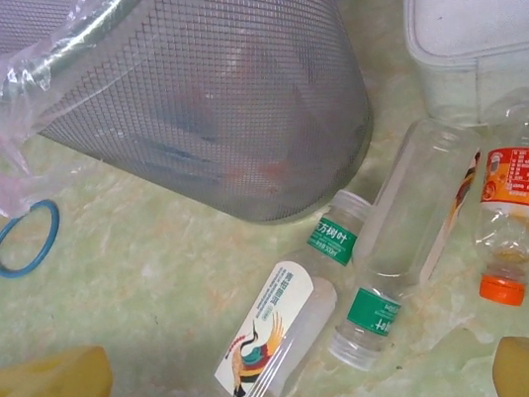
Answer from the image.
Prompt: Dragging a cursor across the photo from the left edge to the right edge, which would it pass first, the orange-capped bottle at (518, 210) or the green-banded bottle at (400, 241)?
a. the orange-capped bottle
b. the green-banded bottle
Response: b

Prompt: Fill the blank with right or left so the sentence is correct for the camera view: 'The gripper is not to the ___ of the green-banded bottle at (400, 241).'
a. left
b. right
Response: b

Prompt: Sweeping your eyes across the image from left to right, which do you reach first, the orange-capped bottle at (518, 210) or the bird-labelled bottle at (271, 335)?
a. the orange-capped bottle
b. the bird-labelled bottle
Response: b

